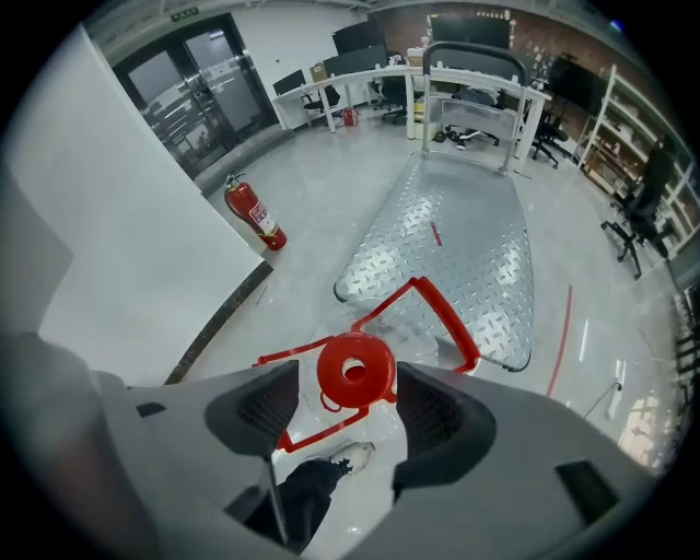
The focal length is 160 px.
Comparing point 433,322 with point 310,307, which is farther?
point 310,307

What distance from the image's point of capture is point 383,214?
61.0 centimetres

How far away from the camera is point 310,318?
0.685 metres

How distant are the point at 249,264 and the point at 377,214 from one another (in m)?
0.628

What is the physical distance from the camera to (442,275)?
1.471ft

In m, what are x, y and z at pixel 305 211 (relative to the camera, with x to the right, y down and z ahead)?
(-0.279, -0.468, 1.021)

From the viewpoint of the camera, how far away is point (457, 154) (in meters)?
1.106

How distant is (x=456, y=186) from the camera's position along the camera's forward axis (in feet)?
2.047

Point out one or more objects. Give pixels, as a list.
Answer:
- cap (357,370)

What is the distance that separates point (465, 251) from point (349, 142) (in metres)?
1.832

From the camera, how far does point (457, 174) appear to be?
0.666 m

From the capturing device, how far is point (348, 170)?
1187 millimetres

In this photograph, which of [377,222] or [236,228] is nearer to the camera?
[377,222]

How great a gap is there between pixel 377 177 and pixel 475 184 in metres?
0.657

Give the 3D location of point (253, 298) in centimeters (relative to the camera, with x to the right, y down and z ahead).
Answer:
(-49.2, 8.0, 78.9)

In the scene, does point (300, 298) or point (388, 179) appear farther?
point (388, 179)

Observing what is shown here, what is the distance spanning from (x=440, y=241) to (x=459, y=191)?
344mm

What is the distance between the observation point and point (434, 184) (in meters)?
0.651
